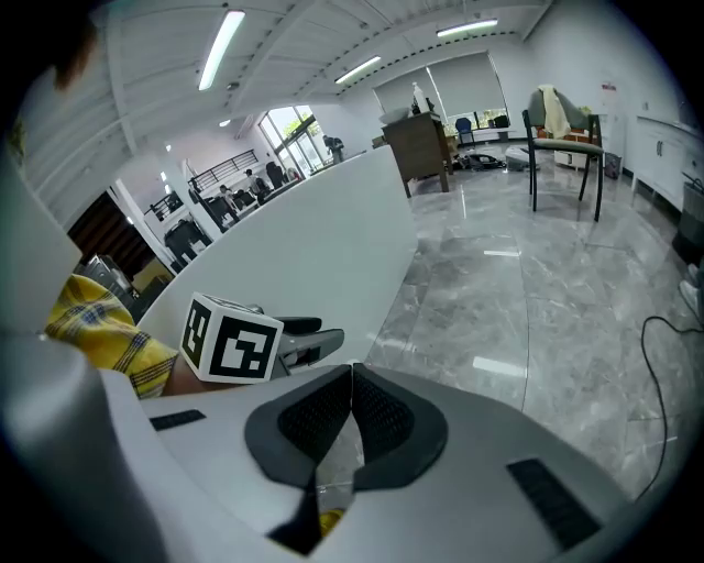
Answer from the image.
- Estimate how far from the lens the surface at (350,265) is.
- ~47.1 centimetres
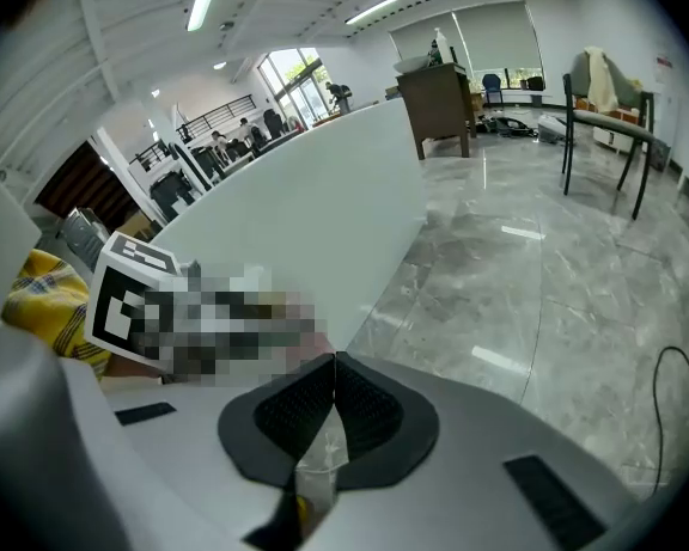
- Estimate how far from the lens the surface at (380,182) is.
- ~50.2 centimetres
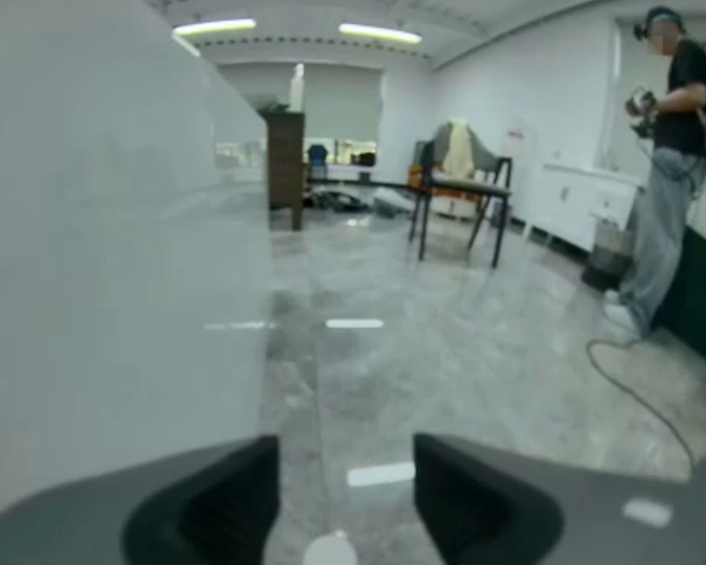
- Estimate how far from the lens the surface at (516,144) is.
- ~275.7 centimetres
